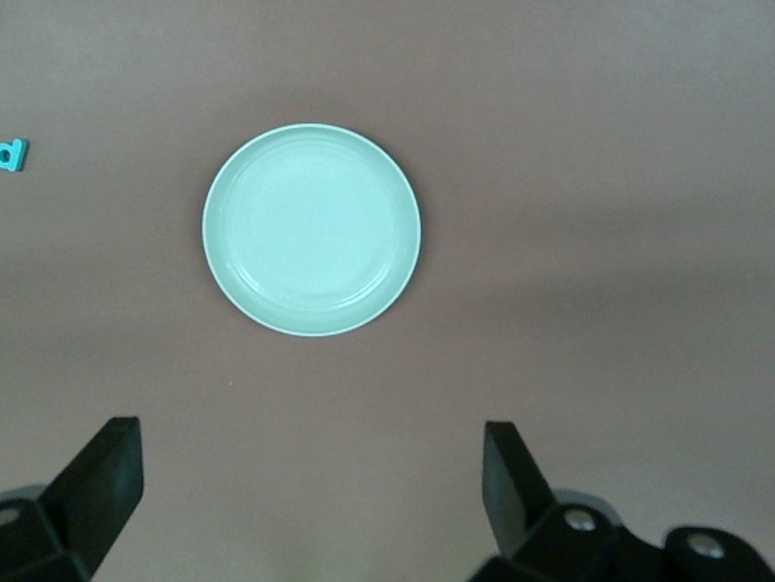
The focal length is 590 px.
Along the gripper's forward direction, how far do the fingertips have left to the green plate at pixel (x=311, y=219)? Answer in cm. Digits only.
39.0
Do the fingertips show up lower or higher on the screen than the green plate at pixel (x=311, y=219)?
Lower.
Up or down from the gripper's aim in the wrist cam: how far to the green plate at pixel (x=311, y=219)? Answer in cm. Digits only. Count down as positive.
-1.8
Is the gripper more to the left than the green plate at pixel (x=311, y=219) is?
No.
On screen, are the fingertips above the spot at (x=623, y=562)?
Yes.
